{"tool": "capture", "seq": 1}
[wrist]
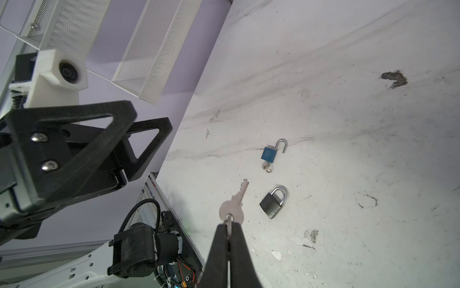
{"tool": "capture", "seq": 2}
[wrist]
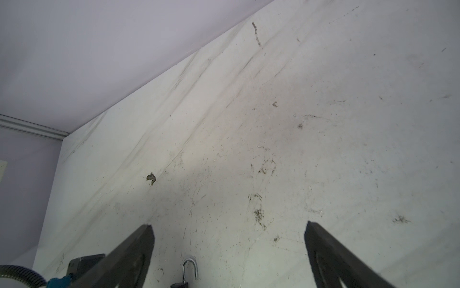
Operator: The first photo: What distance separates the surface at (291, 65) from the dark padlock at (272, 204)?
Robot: about 27.6 centimeters
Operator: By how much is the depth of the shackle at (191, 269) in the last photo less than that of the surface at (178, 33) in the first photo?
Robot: 15.6 centimeters
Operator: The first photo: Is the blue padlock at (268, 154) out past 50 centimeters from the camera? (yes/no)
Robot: no
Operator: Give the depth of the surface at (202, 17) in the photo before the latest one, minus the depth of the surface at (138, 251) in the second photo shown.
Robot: 51.0 centimeters
